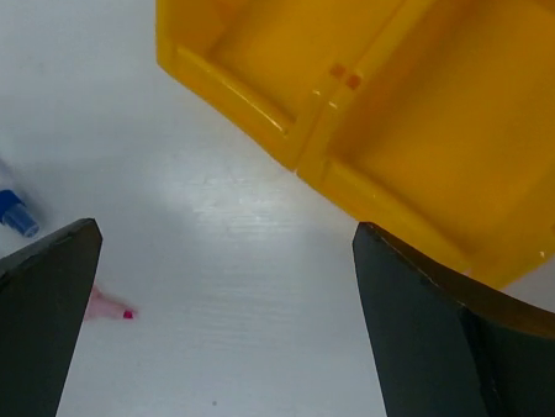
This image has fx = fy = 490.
The point at column 184, row 415 has a depth from the camera of 33.2 cm.
Measured in 3D, the distance from the point at column 237, row 14 to the point at column 86, row 41 is 12.4 cm.
Measured from the camera, the point at column 237, row 14 is 32.5 cm away.
Measured in 3D, the distance from the point at column 429, row 252 to the point at column 151, row 362 is 20.2 cm.
